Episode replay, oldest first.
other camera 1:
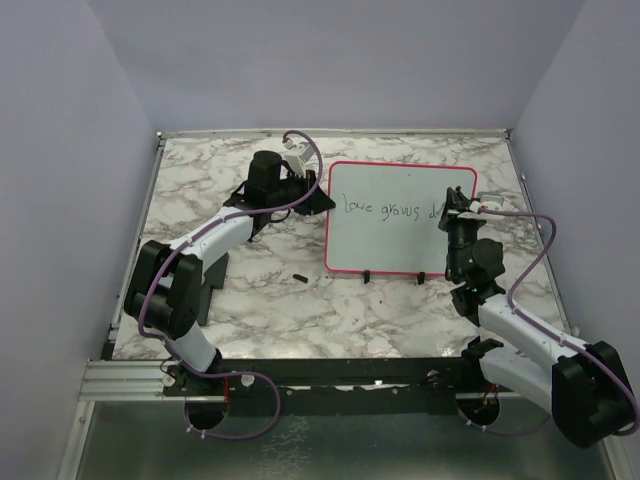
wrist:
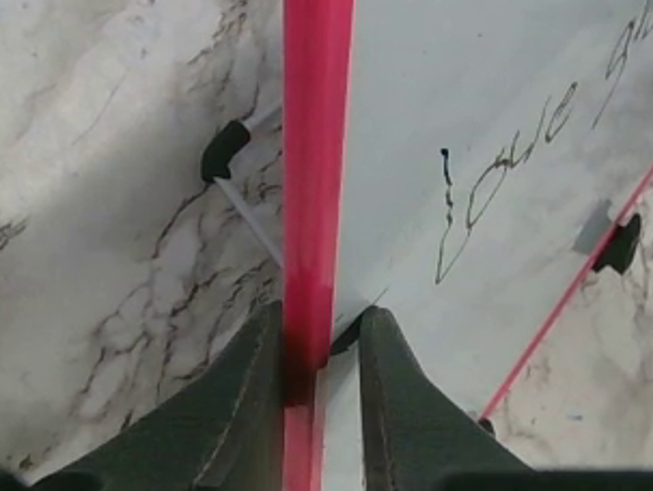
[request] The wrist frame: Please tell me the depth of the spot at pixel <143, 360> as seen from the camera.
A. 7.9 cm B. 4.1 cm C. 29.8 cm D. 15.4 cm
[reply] C.
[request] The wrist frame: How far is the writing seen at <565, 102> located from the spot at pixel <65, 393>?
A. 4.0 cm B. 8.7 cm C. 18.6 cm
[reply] C.
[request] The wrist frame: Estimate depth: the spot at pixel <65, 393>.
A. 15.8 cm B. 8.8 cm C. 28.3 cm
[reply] C.
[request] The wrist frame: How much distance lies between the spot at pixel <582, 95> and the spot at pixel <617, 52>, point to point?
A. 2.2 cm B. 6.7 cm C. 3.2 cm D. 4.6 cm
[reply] A.
